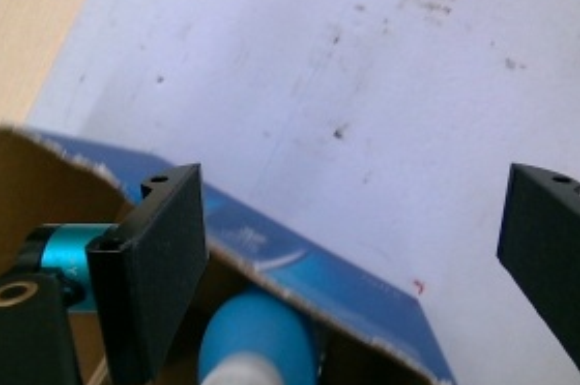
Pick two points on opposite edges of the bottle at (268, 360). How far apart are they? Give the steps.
Actual span ≈ 5.2 cm
Edges: (199, 360), (317, 360)
Apparent span = 317 - 199 = 118 px
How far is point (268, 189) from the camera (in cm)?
36.5
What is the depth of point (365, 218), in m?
0.36
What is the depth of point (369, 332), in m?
0.20
